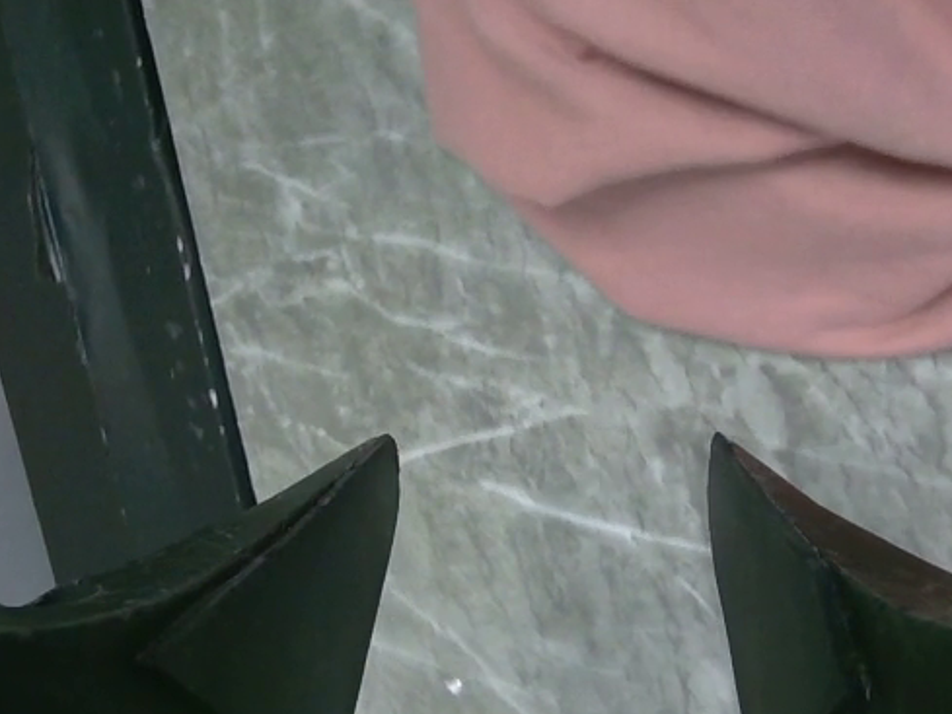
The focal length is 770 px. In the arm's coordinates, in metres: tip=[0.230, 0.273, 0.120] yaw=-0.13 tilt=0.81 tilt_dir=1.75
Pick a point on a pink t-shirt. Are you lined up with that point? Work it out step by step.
Pink t-shirt: pixel (830, 127)
Where the gripper would land if it went straight down: (665, 383)
Gap right in the picture ≈ 0.051 m
Gap up in the picture ≈ 0.068 m
Picture right, in the arm's axes = (cos(yaw), sin(yaw)) = (cos(-0.13), sin(-0.13)) = (0.992, -0.130)
Picture up, in the arm's axes = (-sin(yaw), cos(yaw)) = (0.130, 0.992)
Move = gap right * picture right + gap up * picture up = 0.051 * (0.992, -0.130) + 0.068 * (0.130, 0.992) = (0.059, 0.061) m
Goal = tip + move = (0.230, 0.273) + (0.059, 0.061) = (0.289, 0.334) m
Distance to move = sqrt(0.059^2 + 0.061^2) = 0.085 m
Lined up (within 0.02 m)? 0.085 >= 0.02, so no
